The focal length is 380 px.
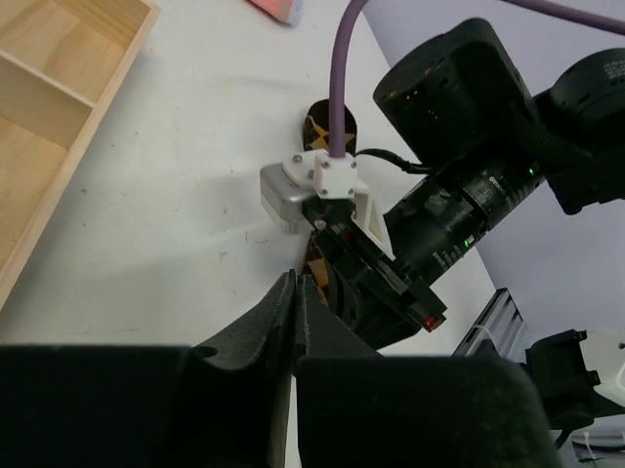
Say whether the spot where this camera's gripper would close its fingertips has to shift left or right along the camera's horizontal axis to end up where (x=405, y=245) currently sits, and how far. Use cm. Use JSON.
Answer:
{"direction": "right", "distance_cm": 6.6}

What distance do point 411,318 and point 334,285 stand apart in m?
0.058

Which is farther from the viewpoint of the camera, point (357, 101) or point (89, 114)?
point (357, 101)

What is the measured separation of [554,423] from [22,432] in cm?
49.4

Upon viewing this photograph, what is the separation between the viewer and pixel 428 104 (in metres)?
0.208

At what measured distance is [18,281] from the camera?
0.197m

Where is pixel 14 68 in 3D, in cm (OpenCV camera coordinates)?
(-15.0, -8.5, 19.1)

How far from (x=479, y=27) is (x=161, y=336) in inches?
10.01

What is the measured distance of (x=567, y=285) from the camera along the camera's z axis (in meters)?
0.655

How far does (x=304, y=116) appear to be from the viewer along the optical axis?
1.457ft

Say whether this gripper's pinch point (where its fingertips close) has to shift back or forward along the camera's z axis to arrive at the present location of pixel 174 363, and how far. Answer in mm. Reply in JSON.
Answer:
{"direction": "back", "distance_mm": 116}

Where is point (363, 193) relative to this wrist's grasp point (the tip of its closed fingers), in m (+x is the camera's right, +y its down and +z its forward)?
(0.034, -0.041, 0.054)

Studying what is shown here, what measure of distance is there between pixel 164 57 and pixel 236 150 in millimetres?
98

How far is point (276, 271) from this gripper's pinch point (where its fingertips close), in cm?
18.0

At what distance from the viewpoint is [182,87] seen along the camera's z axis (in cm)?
32.7

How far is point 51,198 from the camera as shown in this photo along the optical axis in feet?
0.580

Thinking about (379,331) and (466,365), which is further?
(379,331)

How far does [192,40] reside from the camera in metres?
0.357

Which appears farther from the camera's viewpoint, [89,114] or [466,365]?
[89,114]

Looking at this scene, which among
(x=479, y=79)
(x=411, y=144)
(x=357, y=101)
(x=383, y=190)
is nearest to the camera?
(x=479, y=79)

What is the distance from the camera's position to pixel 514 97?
0.681 feet

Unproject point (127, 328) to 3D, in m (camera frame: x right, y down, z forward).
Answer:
(-0.110, 0.055, 0.227)

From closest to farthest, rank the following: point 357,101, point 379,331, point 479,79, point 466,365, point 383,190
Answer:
point 466,365 → point 479,79 → point 379,331 → point 383,190 → point 357,101

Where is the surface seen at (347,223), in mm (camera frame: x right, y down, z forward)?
(21, -7, 221)

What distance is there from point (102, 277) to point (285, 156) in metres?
0.220

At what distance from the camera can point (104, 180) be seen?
0.250 metres

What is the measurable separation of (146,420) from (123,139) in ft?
0.921
